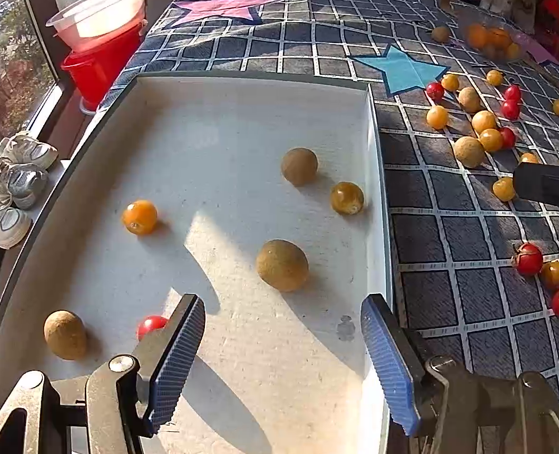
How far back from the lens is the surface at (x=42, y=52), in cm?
90.4 centimeters

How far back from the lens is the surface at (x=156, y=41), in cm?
36.2 centimeters

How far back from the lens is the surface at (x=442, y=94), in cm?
28.4 centimeters

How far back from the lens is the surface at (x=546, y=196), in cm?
11.5 centimeters

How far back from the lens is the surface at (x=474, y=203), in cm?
21.9 centimeters

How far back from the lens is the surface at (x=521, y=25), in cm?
130.9 centimeters

